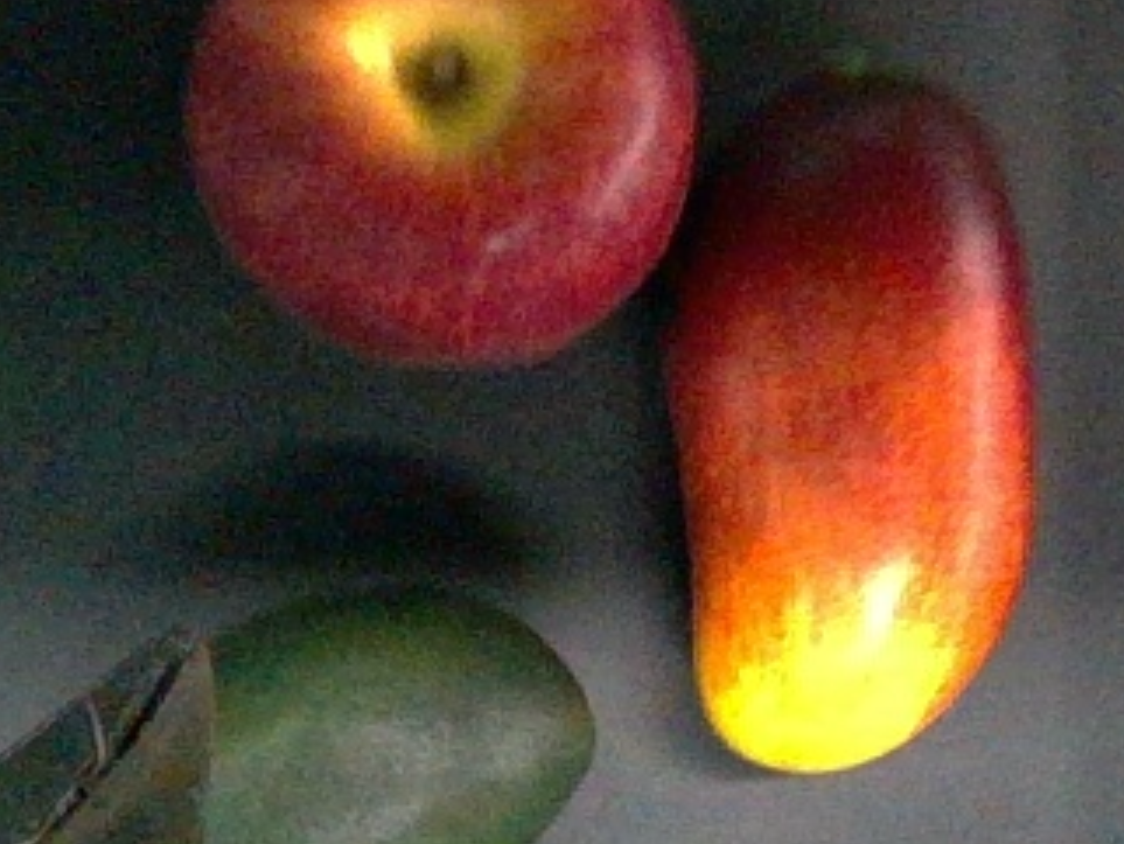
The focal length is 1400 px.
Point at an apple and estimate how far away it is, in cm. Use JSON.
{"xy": [439, 85], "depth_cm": 16.6}
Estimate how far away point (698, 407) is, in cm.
19.9
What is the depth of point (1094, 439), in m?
0.24
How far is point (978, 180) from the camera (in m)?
0.20
